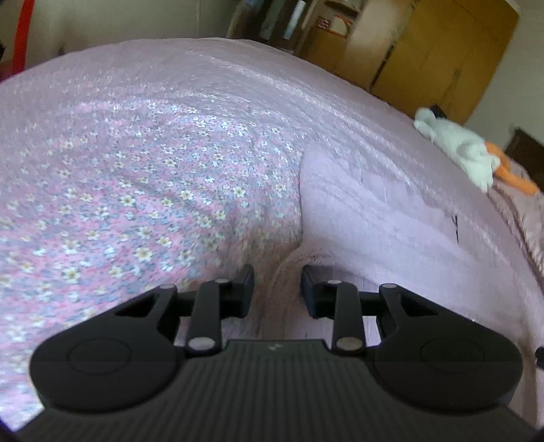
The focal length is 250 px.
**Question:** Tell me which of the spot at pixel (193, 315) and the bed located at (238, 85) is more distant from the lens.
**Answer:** The bed located at (238, 85)

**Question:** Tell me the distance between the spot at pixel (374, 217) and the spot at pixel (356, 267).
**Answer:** 0.088 metres

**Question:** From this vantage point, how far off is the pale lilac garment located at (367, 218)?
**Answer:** 0.255 metres

